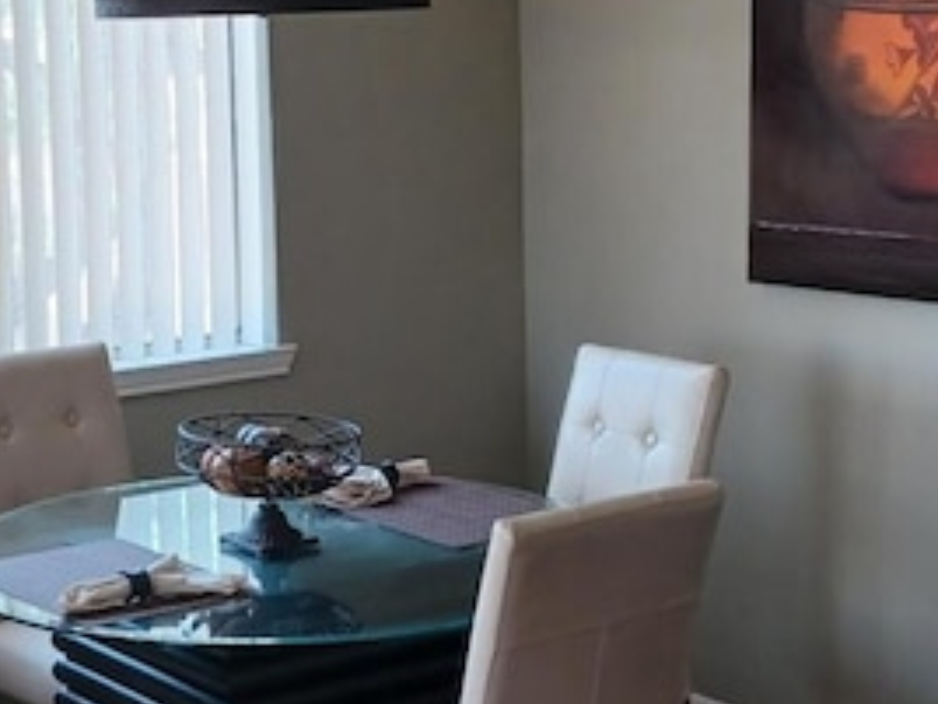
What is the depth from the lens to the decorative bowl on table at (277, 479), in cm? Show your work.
Edge pixels: (177, 456), (361, 456)
Real span across the view: about 31.9 cm
Span in pixels = 361 - 177 = 184 px
Focal length: about 2120 px
Distance from the camera = focal length * real span / span in pixels = 2120 * 31.9 / 184 = 367.5 cm
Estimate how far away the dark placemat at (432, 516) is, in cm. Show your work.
Edge pixels: (344, 513), (543, 501)
Real span across the view: about 36.4 cm
Span in pixels = sqrt((543 - 344)^2 + (513 - 501)^2) = 199 px
Distance from the camera = focal length * real span / span in pixels = 2120 * 36.4 / 199 = 387.8 cm
